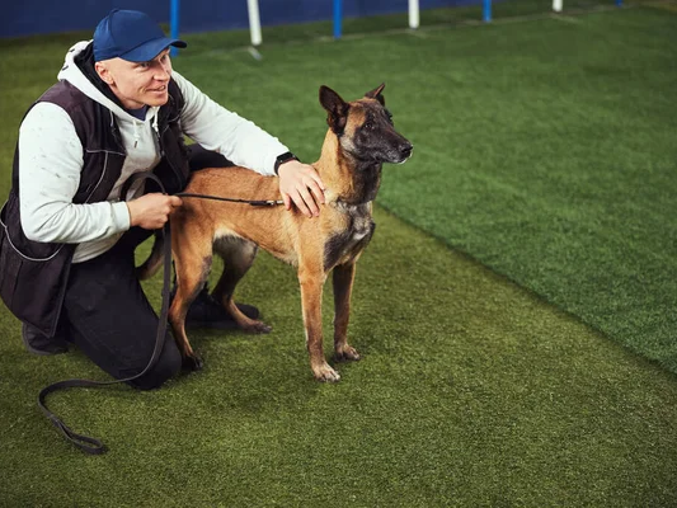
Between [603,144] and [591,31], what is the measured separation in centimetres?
289

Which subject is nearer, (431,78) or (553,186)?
(553,186)

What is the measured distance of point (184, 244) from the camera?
9.80 ft

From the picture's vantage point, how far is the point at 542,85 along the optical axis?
632 cm

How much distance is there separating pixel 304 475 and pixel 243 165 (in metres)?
1.11

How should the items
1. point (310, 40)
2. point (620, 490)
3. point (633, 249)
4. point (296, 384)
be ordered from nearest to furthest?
point (620, 490)
point (296, 384)
point (633, 249)
point (310, 40)

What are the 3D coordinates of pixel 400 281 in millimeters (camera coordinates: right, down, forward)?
(257, 113, 3704)

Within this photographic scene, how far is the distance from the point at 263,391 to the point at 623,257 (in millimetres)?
1795

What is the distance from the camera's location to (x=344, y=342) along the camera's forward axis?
3100 millimetres

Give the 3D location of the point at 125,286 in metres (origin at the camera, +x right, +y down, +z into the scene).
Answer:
(-0.72, 0.11, 3.00)

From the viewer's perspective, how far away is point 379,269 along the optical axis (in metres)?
3.81

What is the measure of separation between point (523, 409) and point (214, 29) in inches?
235

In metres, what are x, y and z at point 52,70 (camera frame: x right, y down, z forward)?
(-2.15, -1.38, 6.69)

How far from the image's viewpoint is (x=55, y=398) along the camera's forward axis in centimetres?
289

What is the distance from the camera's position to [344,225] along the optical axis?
2787 mm

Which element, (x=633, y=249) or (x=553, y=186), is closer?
(x=633, y=249)

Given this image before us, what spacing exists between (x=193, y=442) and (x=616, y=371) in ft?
4.71

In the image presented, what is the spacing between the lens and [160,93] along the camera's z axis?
9.00 feet

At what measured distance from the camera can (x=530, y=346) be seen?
3.20 m

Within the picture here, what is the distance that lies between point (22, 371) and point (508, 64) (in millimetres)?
4841

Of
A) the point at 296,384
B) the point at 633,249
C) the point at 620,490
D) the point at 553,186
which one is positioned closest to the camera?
the point at 620,490

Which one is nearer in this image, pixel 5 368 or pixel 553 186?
pixel 5 368

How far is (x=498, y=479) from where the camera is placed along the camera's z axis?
2.50 meters
